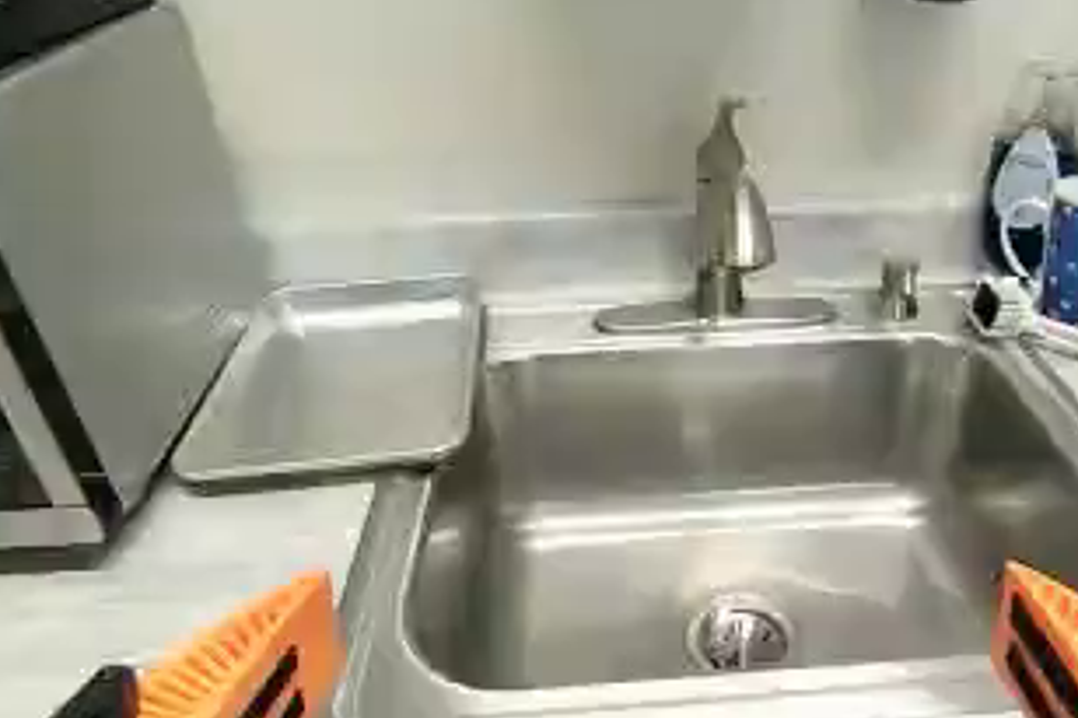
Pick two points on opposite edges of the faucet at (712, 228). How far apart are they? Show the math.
True size ~ 19.8 cm
Edge pixels: (709, 131), (716, 327)
Size in pixels = sqrt((716 - 709)**2 + (327 - 131)**2) = 196 px
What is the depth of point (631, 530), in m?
0.908
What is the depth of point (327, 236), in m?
0.896
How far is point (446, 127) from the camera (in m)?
0.863
